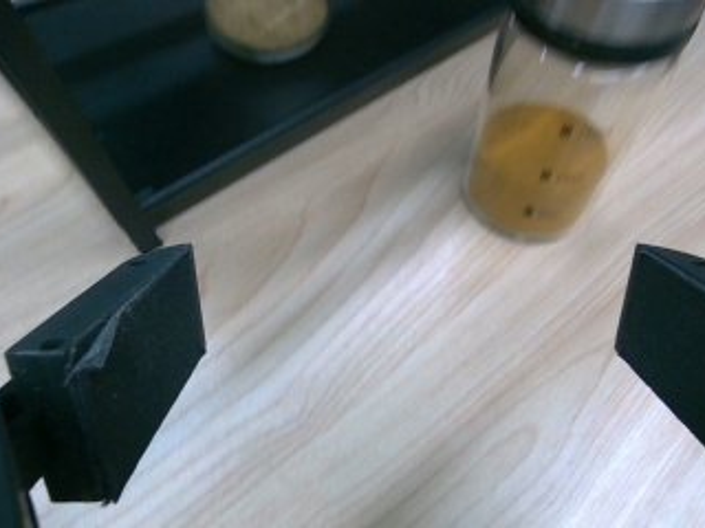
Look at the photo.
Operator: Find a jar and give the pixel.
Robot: (x=554, y=144)
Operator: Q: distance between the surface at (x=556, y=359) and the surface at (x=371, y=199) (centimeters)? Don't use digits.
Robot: ten centimetres
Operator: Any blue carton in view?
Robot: no
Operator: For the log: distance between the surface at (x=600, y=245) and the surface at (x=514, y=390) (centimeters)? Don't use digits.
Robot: eight centimetres
